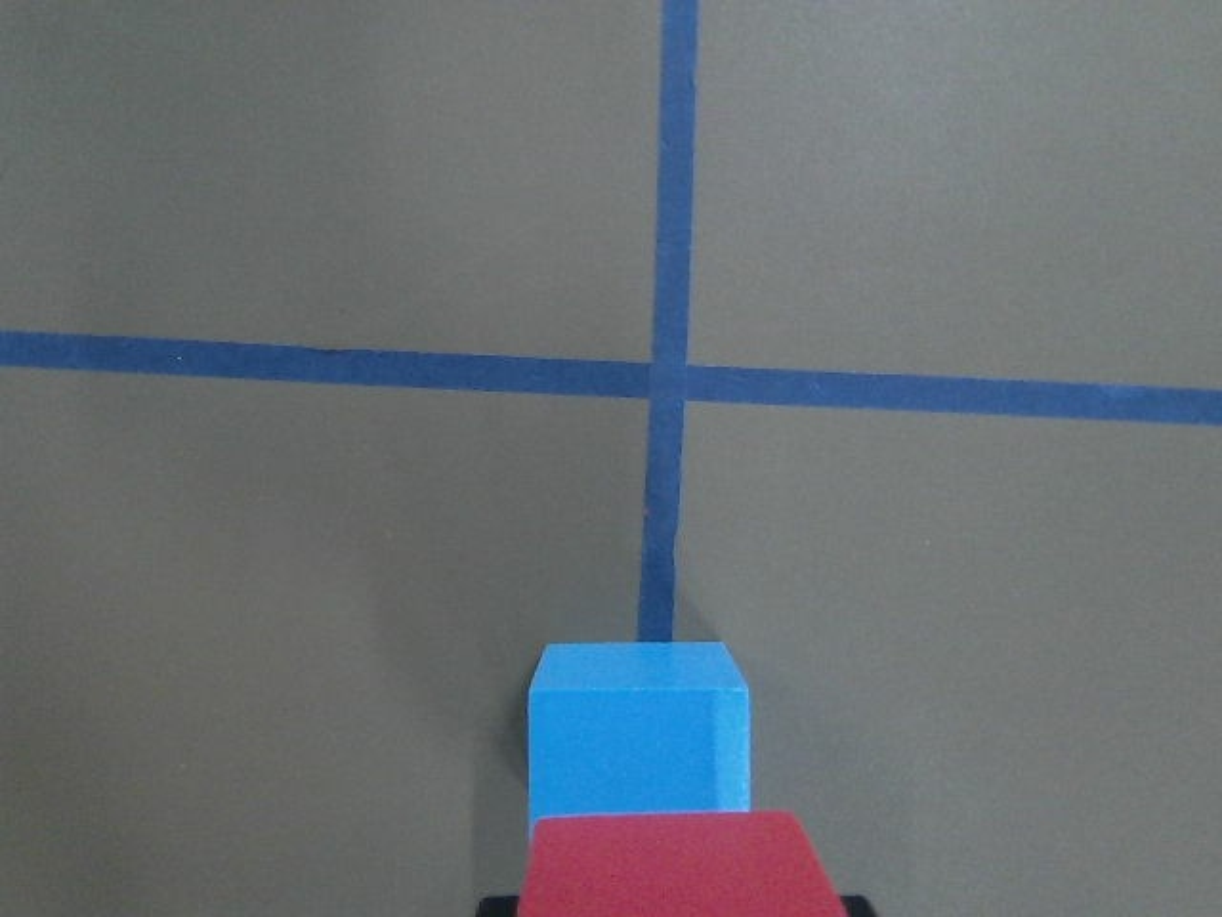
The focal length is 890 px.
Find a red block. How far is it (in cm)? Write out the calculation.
Pixel: (694, 864)
Edge pixels: (529, 864), (820, 864)
Apparent size = 820 - 529 = 291 px
Physical size ≈ 4.7 cm
Depth = focal length × physical size / apparent size = 890 × 4.7 / 291 = 14.4 cm
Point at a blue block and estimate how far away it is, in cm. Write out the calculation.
Pixel: (638, 725)
Edge pixels: (529, 736), (749, 731)
Apparent size = √((749 - 529)² + (736 - 731)²) = 220 px
Physical size ≈ 4.9 cm
Depth = focal length × physical size / apparent size = 890 × 4.9 / 220 = 19.8 cm
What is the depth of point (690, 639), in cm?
25.1
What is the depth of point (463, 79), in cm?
24.7
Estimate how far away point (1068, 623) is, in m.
0.250
